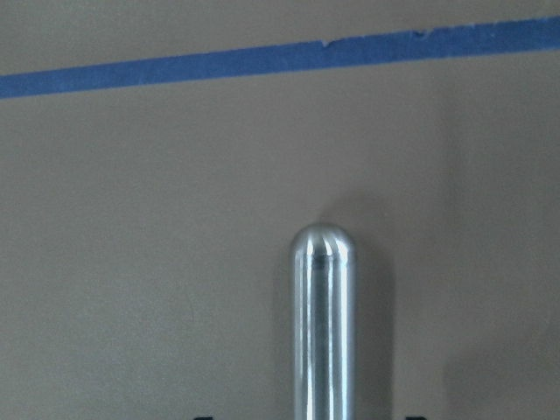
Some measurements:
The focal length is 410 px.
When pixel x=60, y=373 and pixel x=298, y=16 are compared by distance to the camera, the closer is pixel x=298, y=16.
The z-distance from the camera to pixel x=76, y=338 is 20.0 cm.
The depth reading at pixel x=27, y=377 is 21.4 cm.
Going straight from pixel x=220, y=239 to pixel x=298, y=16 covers 9.0 cm.
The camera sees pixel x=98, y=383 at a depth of 20.2 cm.
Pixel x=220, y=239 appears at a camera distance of 16.9 cm.
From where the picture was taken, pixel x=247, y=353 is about 17.6 cm away.
